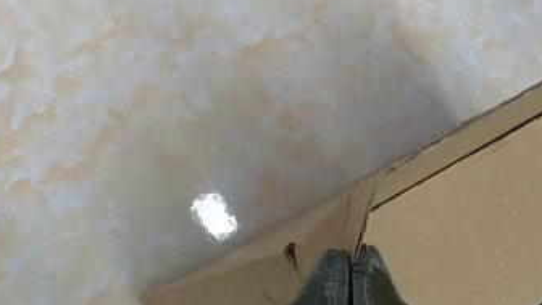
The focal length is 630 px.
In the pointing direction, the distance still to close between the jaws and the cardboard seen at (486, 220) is 50mm.
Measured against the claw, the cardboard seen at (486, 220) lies right.
